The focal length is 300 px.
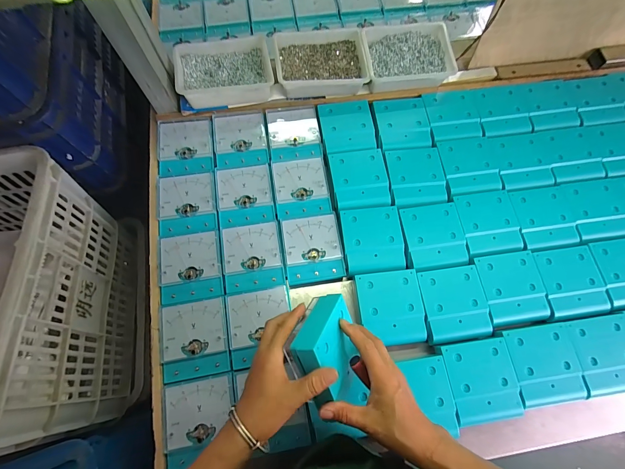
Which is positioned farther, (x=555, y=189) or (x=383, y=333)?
(x=555, y=189)

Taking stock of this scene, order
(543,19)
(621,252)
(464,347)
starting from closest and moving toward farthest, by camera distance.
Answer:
(464,347) → (621,252) → (543,19)

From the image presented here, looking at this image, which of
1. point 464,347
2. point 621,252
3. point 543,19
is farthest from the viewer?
point 543,19

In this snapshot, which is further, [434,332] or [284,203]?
[284,203]

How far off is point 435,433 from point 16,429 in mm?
495

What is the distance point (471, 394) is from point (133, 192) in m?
0.797

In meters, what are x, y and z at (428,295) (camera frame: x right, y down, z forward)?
(0.186, 0.097, 0.480)

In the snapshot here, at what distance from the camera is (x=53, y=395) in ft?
1.369

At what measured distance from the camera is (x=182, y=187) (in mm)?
535

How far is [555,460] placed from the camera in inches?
43.04

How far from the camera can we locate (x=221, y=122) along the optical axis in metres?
0.576

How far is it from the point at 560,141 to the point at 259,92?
58.5 cm

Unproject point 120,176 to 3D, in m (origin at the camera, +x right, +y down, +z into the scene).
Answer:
(-0.412, -0.124, 0.643)

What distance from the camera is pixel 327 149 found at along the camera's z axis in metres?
0.561

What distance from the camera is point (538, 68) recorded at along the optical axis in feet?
2.056

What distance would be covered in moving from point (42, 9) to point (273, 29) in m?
0.400

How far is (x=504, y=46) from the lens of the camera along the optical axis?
59.4cm

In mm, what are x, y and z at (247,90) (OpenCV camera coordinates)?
(-123, -272, 562)

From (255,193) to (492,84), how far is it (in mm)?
530

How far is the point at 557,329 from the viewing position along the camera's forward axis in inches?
18.40

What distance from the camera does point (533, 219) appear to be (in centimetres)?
52.4

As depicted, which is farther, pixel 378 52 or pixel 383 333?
pixel 378 52

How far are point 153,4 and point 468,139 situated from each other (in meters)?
0.748
